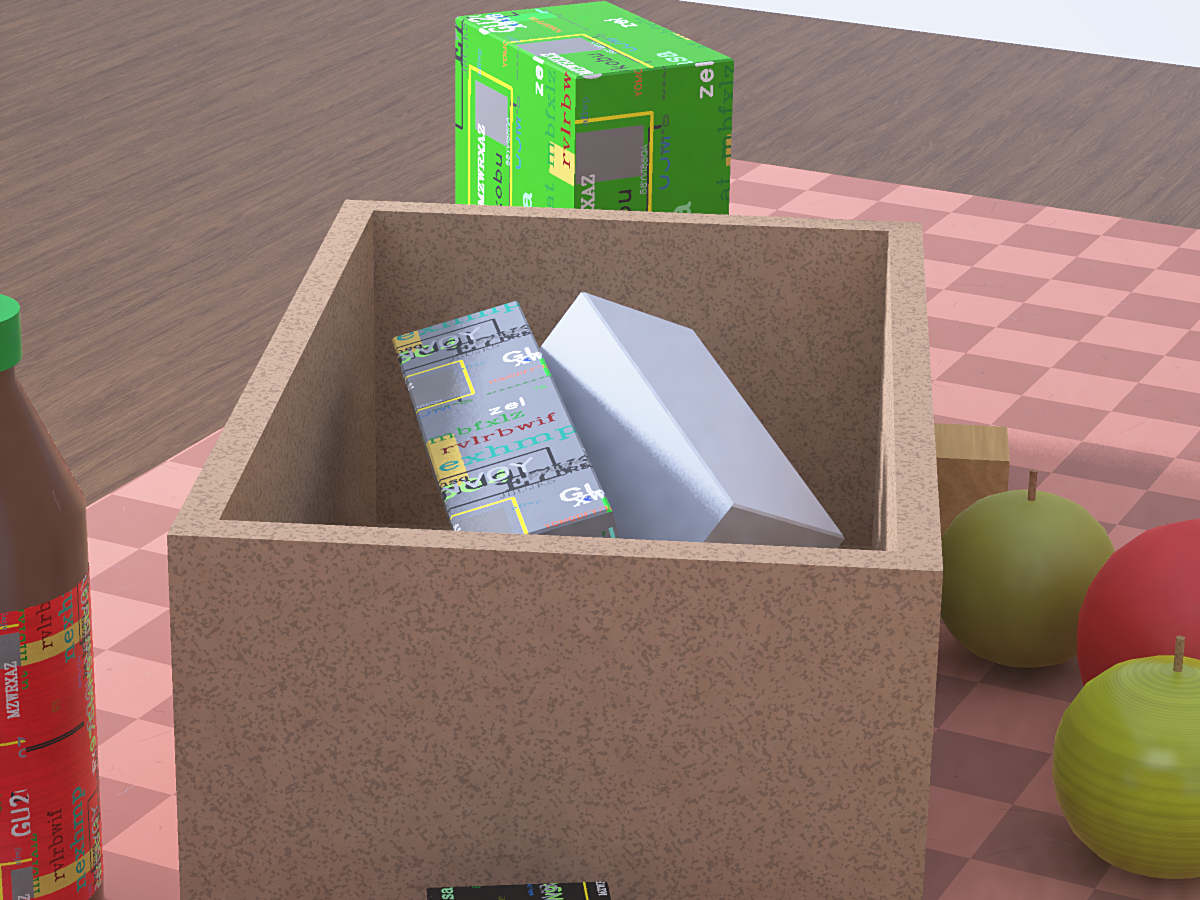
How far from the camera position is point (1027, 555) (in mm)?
987

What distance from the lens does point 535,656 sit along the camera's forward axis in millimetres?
808

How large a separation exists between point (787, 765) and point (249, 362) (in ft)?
10.348

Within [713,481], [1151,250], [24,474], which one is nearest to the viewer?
[24,474]

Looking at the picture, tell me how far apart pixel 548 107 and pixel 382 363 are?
11.2 cm

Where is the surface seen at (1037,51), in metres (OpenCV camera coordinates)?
(0.773, -0.704, 5.490)

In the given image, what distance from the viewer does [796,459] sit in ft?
3.582

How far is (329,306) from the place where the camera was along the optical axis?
0.983 metres

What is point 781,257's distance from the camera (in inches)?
41.94

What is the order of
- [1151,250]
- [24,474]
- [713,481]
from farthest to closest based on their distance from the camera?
[1151,250], [713,481], [24,474]

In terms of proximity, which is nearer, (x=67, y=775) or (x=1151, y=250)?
(x=67, y=775)

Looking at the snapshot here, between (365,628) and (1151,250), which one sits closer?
(365,628)

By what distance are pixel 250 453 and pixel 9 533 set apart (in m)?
0.093

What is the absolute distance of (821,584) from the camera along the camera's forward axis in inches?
31.26

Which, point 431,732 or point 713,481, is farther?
point 713,481

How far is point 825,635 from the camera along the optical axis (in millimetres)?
799

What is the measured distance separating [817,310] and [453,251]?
5.01 inches

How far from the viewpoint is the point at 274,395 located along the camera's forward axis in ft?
2.953

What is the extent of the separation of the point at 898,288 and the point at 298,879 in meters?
0.294

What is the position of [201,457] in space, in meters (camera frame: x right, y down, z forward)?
(-0.151, 0.003, 1.178)

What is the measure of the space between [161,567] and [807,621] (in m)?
0.350

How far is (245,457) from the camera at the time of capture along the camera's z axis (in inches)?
33.64

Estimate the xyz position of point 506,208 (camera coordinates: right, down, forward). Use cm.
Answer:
(-3.2, -8.4, 107.5)
